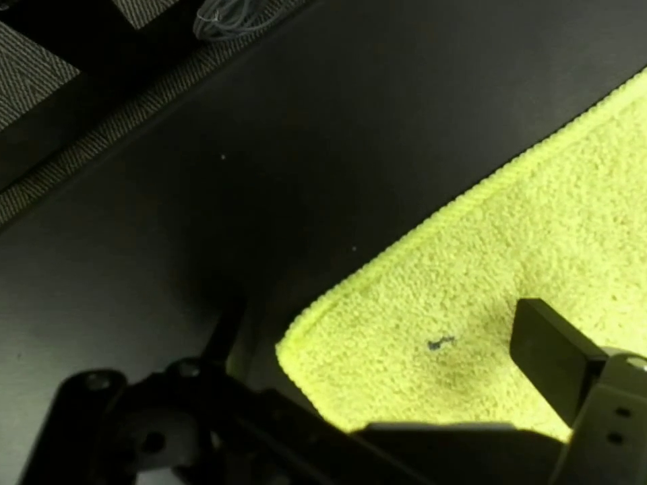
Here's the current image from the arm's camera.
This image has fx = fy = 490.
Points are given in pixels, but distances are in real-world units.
Point (511,435) lies at a distance from point (110,235) of about 11.9 centimeters.
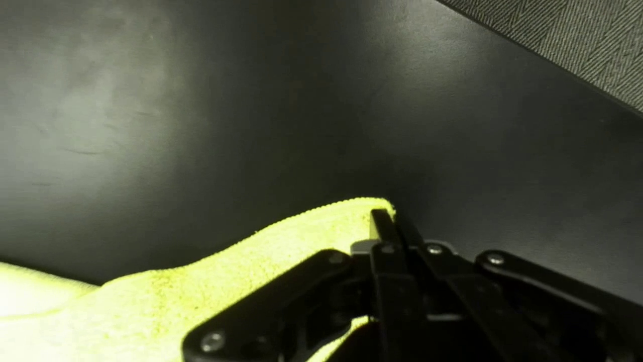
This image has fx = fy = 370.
Point (559,298) lies at a distance from point (367,160) of about 12.6 centimeters.
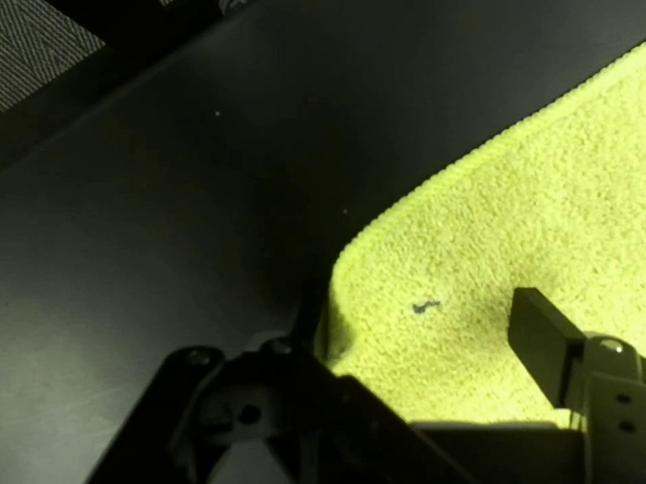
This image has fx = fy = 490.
Point (576,89) lies at a distance from point (540,113) of about 1.4 centimeters.
